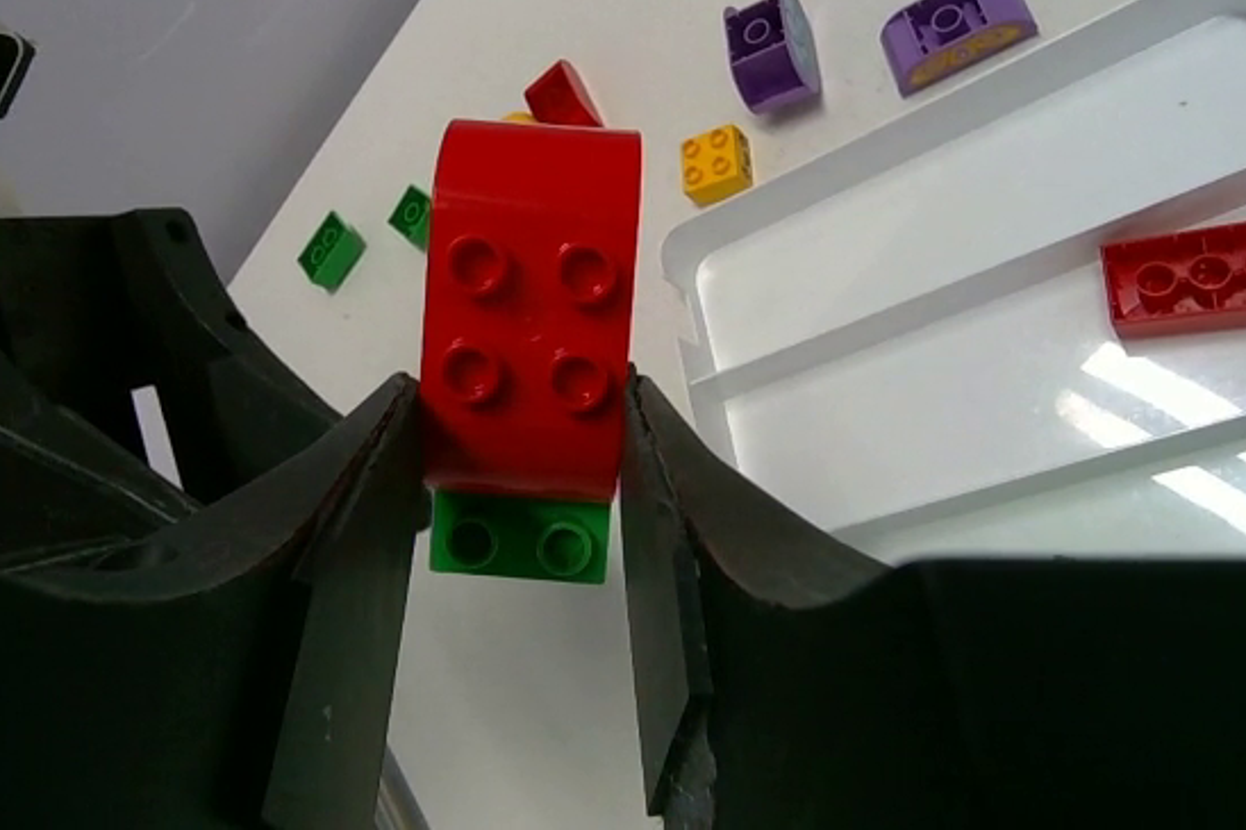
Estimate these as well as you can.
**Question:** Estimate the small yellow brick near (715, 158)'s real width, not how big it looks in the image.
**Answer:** About 3.6 cm

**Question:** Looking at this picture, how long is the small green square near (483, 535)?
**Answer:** About 3.0 cm

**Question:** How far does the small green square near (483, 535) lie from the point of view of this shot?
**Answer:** About 15.2 cm

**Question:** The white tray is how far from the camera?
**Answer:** About 38.4 cm

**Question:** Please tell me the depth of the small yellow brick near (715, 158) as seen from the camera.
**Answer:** About 45.8 cm

